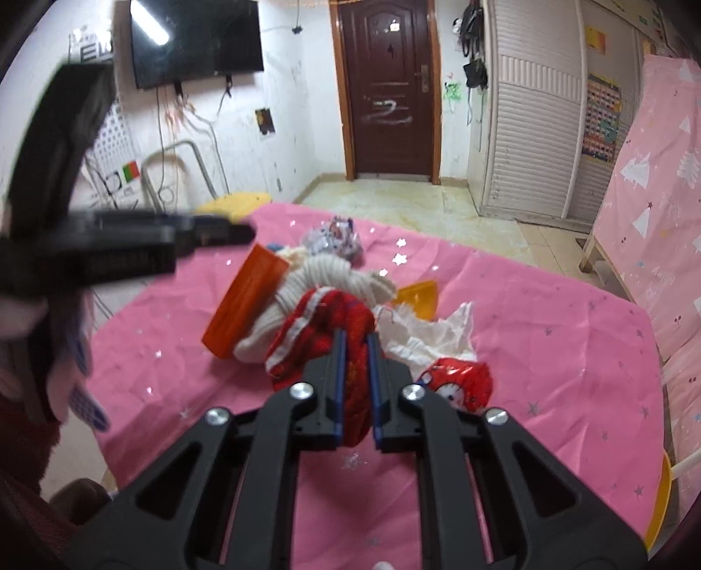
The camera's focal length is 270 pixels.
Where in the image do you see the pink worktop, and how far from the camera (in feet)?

(547,333), 0.6 feet

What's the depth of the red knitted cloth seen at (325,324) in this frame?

About 0.4 feet.

